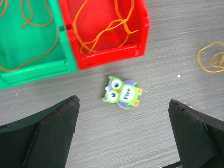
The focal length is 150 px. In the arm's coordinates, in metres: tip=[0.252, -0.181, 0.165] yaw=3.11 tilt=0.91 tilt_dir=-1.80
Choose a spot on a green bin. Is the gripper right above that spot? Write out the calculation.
Green bin: pixel (17, 38)
Where the gripper would land: (106, 95)
Offset right in the picture ≈ -0.152 m
Offset up in the picture ≈ 0.097 m
Picture right, in the arm's axes = (cos(yaw), sin(yaw)) = (cos(3.11), sin(3.11)) = (-1.000, 0.032)
Picture up, in the arm's axes = (-sin(yaw), cos(yaw)) = (-0.032, -1.000)
Move = offset right · picture right + offset up · picture up = -0.152 · (-1.000, 0.032) + 0.097 · (-0.032, -1.000) = (0.149, -0.102) m
Goal = tip + move = (0.252, -0.181) + (0.149, -0.102) = (0.401, -0.283) m
Distance to move = √(0.149² + (-0.102)²) = 0.181 m
Lined up (within 0.02 m)? 0.181 ≥ 0.02, so no
